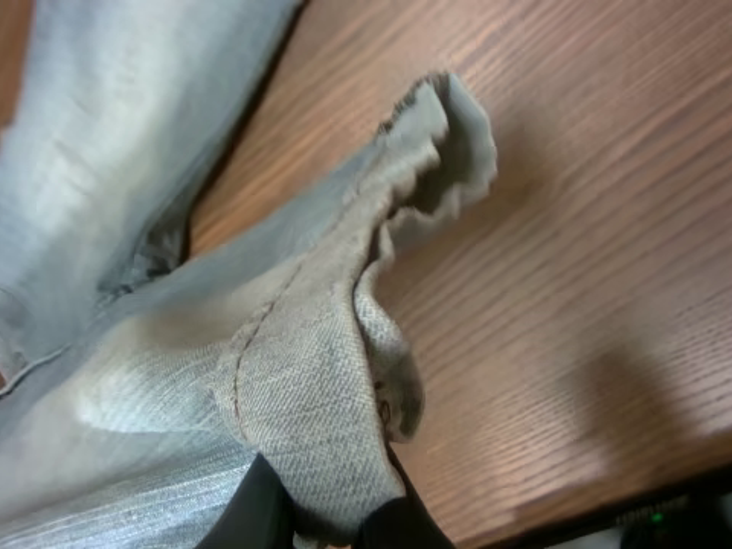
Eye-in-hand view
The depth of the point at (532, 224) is 320 mm.
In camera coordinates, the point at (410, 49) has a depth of 314 mm.
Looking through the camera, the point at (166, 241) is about 394 mm away.
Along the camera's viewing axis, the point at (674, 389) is 320 mm out.
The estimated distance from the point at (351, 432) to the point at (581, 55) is 286 mm.
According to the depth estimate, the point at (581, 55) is 288 mm from the camera.
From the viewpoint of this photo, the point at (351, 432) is 77 mm away.
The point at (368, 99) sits 331 mm from the camera.
